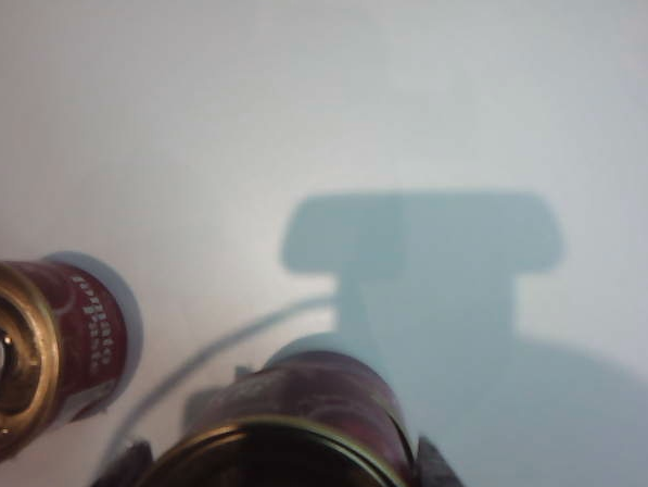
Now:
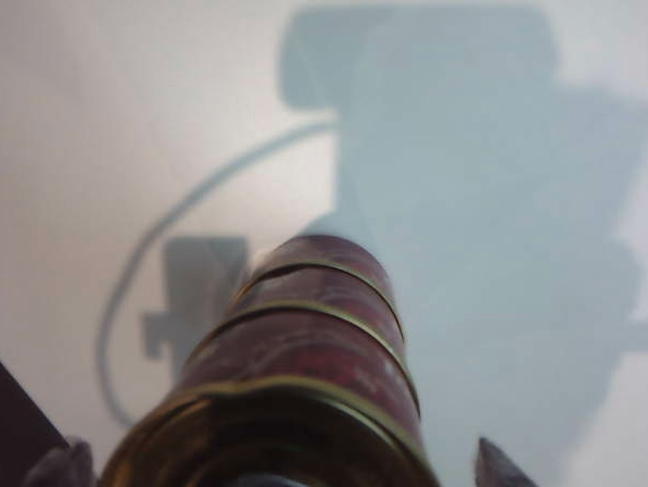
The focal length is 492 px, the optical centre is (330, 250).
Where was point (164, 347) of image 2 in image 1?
out of view
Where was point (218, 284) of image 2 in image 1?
hidden
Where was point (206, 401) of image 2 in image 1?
moved
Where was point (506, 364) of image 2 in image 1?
out of view
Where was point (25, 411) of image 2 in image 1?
out of view
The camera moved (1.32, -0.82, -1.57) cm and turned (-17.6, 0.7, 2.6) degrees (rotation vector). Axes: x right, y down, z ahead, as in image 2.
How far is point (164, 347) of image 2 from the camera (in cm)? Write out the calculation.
Same point in image 1: out of view, so can't triangulate
Depth by eye ≈ 18.8 cm
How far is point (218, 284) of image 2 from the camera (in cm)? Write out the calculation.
Same point in image 1: hidden, so can't triangulate
Depth by eye ≈ 18.0 cm
